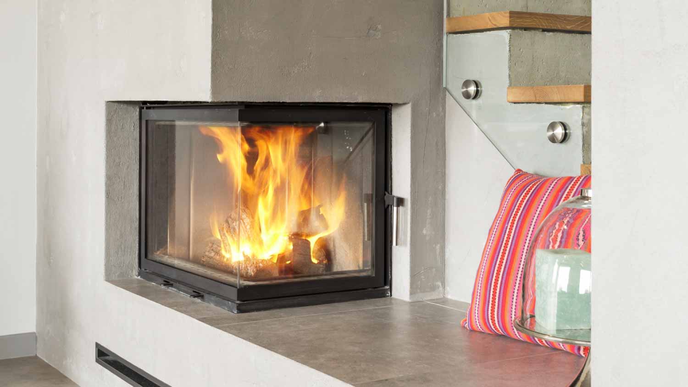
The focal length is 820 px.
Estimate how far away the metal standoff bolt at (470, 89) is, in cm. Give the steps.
Edges: (470, 79), (470, 100)
Actual span ≈ 7.6 cm
Span in pixels = 100 - 79 = 21 px
Depth = focal length · actual span / span in pixels = 820 · 7.6 / 21 = 296.8 cm
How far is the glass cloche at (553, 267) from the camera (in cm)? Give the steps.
Edges: (582, 189), (579, 345)
Actual span ≈ 33.6 cm
Span in pixels = √((582 - 579)² + (345 - 189)²) = 156 px
Depth = focal length · actual span / span in pixels = 820 · 33.6 / 156 = 176.6 cm
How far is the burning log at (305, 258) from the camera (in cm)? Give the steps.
Edges: (302, 236), (302, 275)
Actual span ≈ 14.2 cm
Span in pixels = 275 - 236 = 39 px
Depth = focal length · actual span / span in pixels = 820 · 14.2 / 39 = 298.6 cm
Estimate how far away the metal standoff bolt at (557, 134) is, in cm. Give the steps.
Edges: (546, 133), (568, 133)
Actual span ≈ 7.4 cm
Span in pixels = 568 - 546 = 22 px
Depth = focal length · actual span / span in pixels = 820 · 7.4 / 22 = 275.8 cm
